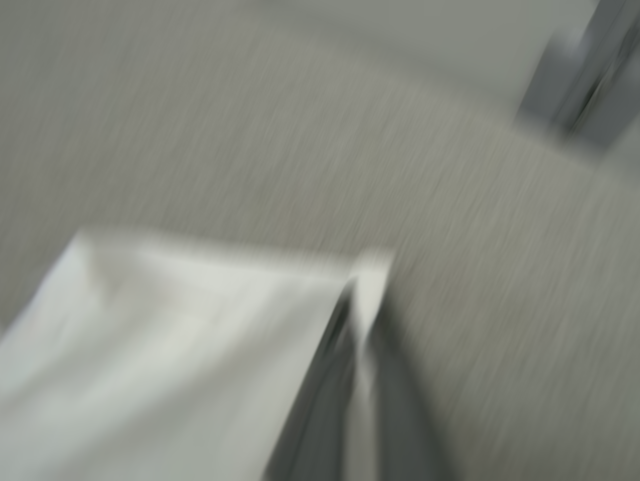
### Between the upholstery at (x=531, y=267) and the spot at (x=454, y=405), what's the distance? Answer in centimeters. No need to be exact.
That's roughly 6 cm.

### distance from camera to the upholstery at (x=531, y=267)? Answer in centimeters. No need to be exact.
Roughly 11 cm from the viewpoint.

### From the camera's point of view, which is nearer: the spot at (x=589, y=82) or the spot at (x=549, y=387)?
The spot at (x=549, y=387), it seems.

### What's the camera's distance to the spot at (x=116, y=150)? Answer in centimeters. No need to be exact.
About 16 cm from the camera.

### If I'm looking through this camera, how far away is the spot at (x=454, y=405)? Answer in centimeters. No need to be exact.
The camera is 9 cm from the spot at (x=454, y=405).

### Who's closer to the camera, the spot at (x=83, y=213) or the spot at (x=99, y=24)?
Going with the spot at (x=83, y=213).

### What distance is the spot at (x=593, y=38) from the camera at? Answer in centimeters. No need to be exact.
27 cm or so.

